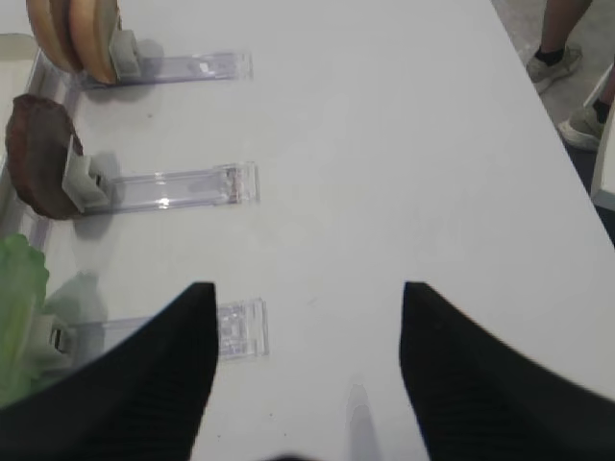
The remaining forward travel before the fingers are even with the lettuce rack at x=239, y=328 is 17 cm.
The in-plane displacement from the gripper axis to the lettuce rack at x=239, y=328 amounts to 5 cm left and 13 cm down.
